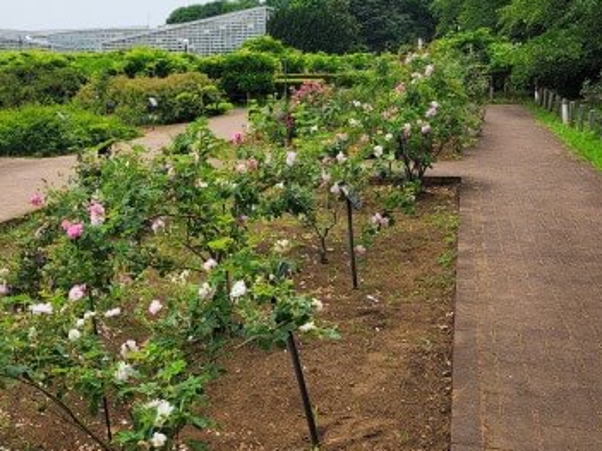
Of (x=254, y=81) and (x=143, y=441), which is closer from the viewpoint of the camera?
(x=143, y=441)

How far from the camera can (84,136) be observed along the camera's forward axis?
13.0 meters

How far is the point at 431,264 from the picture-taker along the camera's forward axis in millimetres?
5840

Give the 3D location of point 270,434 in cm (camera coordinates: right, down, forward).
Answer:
(-14, 90, 328)

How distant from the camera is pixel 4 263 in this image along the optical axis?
513 cm

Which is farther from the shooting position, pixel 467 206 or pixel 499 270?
pixel 467 206

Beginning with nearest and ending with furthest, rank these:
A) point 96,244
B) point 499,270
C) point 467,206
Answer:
point 96,244 < point 499,270 < point 467,206

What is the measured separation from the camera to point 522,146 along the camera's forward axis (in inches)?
523

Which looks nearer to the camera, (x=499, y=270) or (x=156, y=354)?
(x=156, y=354)

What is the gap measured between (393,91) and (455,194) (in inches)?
54.3

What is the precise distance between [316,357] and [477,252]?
2462 mm

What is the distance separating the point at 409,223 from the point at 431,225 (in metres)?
0.22

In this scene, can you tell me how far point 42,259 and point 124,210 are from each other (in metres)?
0.54

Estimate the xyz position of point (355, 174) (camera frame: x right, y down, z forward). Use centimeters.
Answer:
(39, -38, 551)

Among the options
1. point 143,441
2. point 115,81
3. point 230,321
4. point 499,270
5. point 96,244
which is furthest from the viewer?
point 115,81

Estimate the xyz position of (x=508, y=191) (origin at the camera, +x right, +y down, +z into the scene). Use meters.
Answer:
(2.34, -0.40, 8.88)

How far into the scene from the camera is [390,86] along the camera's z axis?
31.5 ft

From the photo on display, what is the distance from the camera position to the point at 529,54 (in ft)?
60.4

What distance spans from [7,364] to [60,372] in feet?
0.68

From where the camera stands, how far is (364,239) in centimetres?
561

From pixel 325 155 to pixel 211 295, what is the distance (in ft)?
11.1

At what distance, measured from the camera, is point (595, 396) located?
3653 millimetres

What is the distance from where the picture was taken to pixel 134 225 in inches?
143
